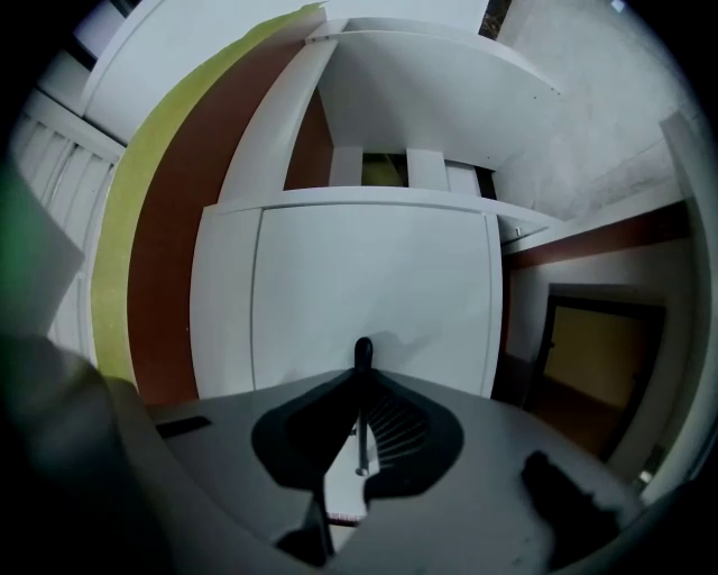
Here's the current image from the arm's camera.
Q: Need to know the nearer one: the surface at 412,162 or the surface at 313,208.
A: the surface at 313,208
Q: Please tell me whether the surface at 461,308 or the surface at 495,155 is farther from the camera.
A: the surface at 495,155
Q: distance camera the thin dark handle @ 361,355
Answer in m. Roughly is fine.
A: 0.11 meters
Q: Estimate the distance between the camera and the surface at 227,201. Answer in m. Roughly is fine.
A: 0.12 meters
